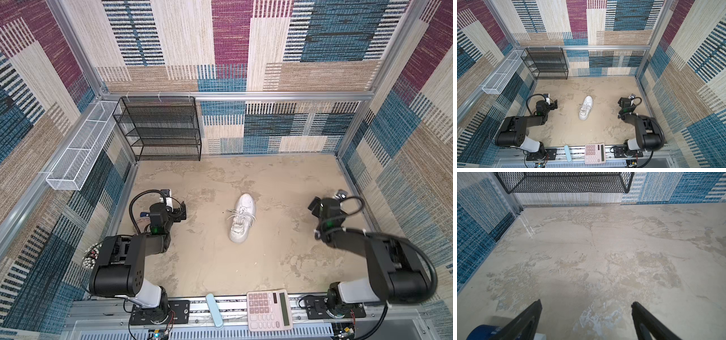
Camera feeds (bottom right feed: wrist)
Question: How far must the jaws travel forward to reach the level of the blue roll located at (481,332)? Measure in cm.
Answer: 0.6cm

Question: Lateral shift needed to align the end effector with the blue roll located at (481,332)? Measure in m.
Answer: left 0.135m

